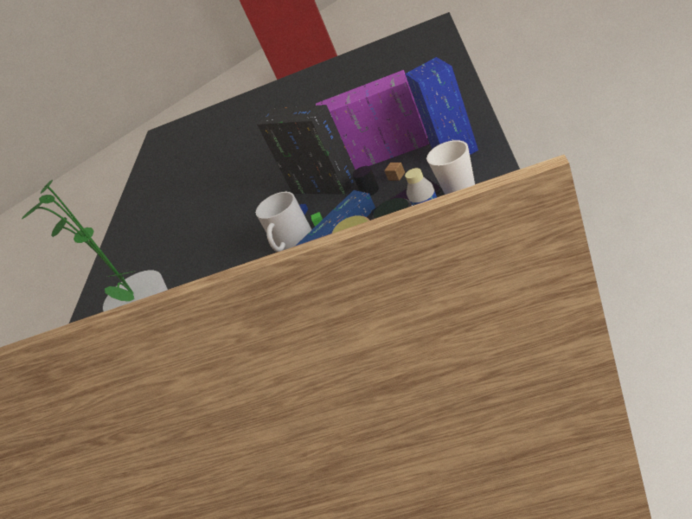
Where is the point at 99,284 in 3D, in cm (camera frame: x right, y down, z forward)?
(-58.1, 5.8, 169.1)

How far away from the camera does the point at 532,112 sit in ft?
9.124

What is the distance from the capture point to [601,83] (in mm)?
2749

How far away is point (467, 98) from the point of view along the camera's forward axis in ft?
5.586

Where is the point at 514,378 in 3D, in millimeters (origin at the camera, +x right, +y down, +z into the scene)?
(233, 165, 992)

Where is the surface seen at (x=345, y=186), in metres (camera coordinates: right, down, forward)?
(-0.001, -0.161, 1.575)

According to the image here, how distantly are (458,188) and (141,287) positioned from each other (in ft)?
2.083

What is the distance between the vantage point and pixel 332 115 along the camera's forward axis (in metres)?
1.555

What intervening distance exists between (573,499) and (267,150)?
1151mm

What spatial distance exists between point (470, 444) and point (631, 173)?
4.944 ft

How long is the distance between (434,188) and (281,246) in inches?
13.13

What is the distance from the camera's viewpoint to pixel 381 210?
4.176 feet

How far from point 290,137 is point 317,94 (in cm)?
56.2

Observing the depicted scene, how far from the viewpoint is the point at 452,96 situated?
1430mm

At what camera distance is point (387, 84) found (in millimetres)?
1540

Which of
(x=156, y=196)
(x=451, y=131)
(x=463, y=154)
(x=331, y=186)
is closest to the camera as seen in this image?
(x=463, y=154)

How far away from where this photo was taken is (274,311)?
90.4 centimetres

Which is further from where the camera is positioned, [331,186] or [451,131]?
[331,186]

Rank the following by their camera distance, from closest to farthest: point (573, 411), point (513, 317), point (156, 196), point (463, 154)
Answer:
1. point (513, 317)
2. point (573, 411)
3. point (463, 154)
4. point (156, 196)

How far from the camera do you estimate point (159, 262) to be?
1.662m

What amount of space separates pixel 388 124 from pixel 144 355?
0.839 metres

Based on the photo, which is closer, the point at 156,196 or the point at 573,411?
the point at 573,411

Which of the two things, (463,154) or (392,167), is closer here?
(463,154)
